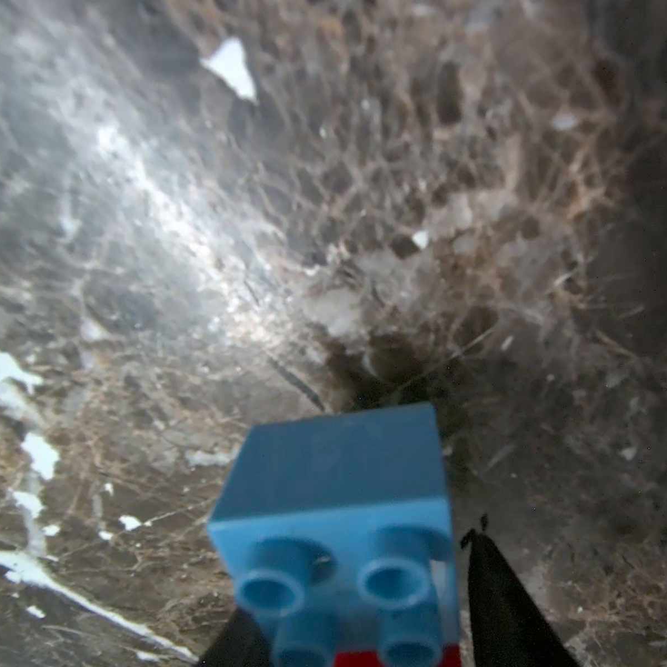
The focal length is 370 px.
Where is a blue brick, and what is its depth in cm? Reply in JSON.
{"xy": [330, 519], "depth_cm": 4.8}
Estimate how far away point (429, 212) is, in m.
0.07
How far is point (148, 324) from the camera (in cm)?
7.9
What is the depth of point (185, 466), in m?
0.10
